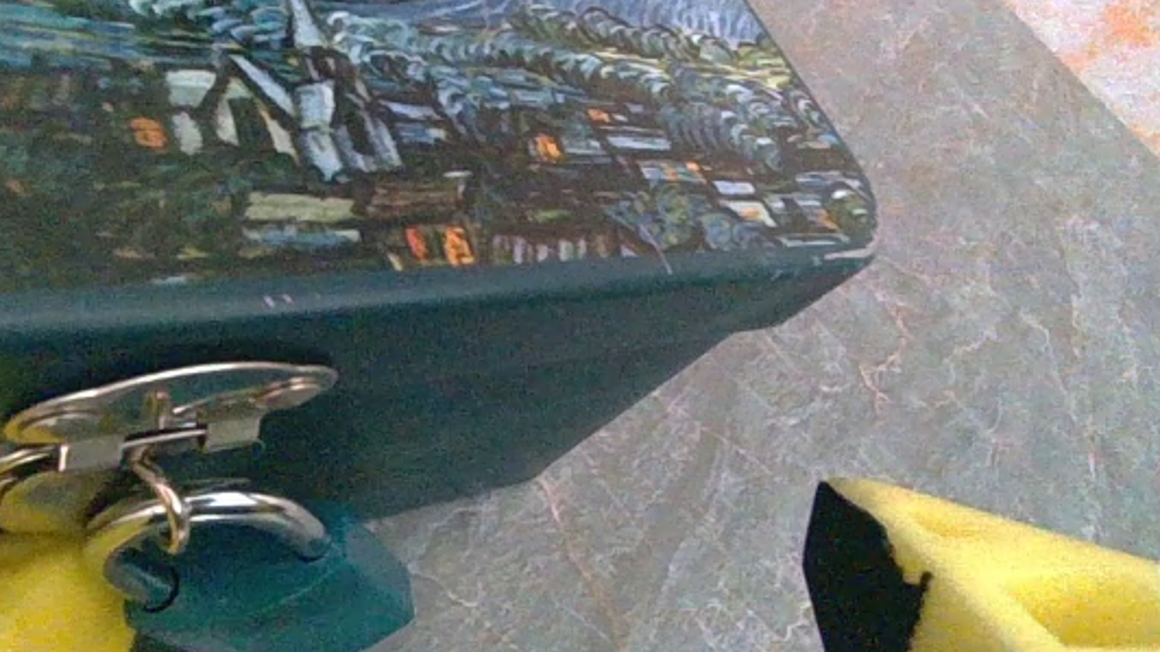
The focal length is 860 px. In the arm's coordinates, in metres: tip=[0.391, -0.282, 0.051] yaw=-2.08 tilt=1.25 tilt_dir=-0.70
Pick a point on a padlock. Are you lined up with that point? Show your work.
Padlock: pixel (264, 589)
Spot straight below the gripper: (409, 570)
Error right in the image: about -0.019 m
Error up in the image: about -0.007 m
Image right, in the arm's axes = (cos(yaw), sin(yaw)) = (cos(-2.08), sin(-2.08)) = (-0.487, -0.873)
Image up, in the arm's axes = (-sin(yaw), cos(yaw)) = (0.873, -0.487)
Move = error right * image right + error up * image up = -0.019 * (-0.487, -0.873) + (-0.007) * (0.873, -0.487) = (0.003, 0.020) m
Goal = tip + move = (0.391, -0.282) + (0.003, 0.020) = (0.394, -0.262) m
Length of the move = sqrt(0.003^2 + 0.020^2) = 0.02022 m
Lined up (within 0.02 m)? 0.02022 >= 0.02, so no
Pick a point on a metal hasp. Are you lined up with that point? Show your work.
Metal hasp: pixel (164, 408)
Spot straight below the gripper: (409, 570)
Error right in the image: about -0.037 m
Error up in the image: about -0.006 m (as if seen from straight overhead; perspective puts the point's pixel above the landing spot)
Image right, in the arm's axes = (cos(yaw), sin(yaw)) = (cos(-2.08), sin(-2.08)) = (-0.487, -0.873)
Image up, in the arm's axes = (-sin(yaw), cos(yaw)) = (0.873, -0.487)
Move = error right * image right + error up * image up = -0.037 * (-0.487, -0.873) + (-0.006) * (0.873, -0.487) = (0.013, 0.035) m
Goal = tip + move = (0.391, -0.282) + (0.013, 0.035) = (0.404, -0.247) m
Length of the move = sqrt(0.013^2 + 0.035^2) = 0.037 m
Lined up (within 0.02 m)? 0.037 >= 0.02, so no
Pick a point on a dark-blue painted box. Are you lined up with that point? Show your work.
Dark-blue painted box: pixel (319, 11)
Spot straight below the gripper: (409, 570)
Error right in the image: about -0.034 m
Error up in the image: about 0.029 m
Image right, in the arm's axes = (cos(yaw), sin(yaw)) = (cos(-2.08), sin(-2.08)) = (-0.487, -0.873)
Image up, in the arm's axes = (-sin(yaw), cos(yaw)) = (0.873, -0.487)
Move = error right * image right + error up * image up = -0.034 * (-0.487, -0.873) + 0.029 * (0.873, -0.487) = (0.042, 0.016) m
Goal = tip + move = (0.391, -0.282) + (0.042, 0.016) = (0.433, -0.266) m
Length of the move = sqrt(0.042^2 + 0.016^2) = 0.045 m
Lined up (within 0.02 m)? 0.045 >= 0.02, so no
